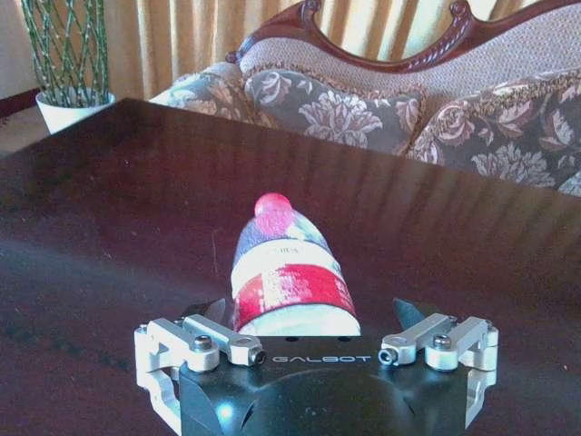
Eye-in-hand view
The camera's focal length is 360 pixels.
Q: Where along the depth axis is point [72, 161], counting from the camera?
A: 36.9 cm
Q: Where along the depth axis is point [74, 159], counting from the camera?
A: 37.3 cm
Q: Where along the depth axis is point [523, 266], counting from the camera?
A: 33.2 cm
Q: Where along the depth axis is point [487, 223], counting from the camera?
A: 38.3 cm
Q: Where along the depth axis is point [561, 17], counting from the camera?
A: 128.7 cm
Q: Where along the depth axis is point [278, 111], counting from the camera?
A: 135.4 cm
